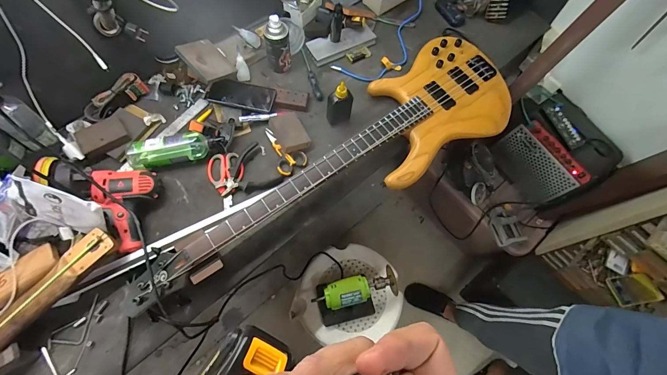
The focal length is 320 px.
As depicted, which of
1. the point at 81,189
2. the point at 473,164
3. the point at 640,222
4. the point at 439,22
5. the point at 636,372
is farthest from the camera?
the point at 473,164

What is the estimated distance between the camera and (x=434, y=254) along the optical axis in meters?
1.47

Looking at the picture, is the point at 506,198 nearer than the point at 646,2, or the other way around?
the point at 646,2

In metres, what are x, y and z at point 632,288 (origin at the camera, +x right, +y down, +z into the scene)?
(0.847, 0.286, 0.920)

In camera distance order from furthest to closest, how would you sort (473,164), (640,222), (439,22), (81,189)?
(473,164) → (439,22) → (640,222) → (81,189)

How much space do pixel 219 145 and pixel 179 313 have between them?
0.38m

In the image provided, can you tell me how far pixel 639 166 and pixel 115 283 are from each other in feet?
4.44

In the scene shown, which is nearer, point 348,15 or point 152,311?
point 152,311

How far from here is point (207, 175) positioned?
0.77 meters

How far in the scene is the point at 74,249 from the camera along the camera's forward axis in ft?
2.03

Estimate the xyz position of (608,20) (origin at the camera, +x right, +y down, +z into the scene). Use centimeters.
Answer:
(76.4, -46.2, 90.0)

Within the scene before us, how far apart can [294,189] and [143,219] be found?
0.35 metres

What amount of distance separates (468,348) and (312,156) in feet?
3.46

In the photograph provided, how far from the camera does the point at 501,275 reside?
1219mm

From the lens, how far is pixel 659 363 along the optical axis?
1.703 feet

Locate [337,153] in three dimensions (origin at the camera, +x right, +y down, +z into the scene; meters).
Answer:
(0.010, -0.079, 0.756)

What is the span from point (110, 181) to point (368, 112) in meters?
0.63

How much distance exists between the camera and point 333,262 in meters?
1.02

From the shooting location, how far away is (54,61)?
684 millimetres

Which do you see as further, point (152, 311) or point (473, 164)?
point (473, 164)

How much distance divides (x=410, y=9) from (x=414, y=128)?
47.8 cm

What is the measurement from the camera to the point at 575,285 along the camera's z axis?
1114 millimetres

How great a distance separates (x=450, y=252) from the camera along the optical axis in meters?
1.44
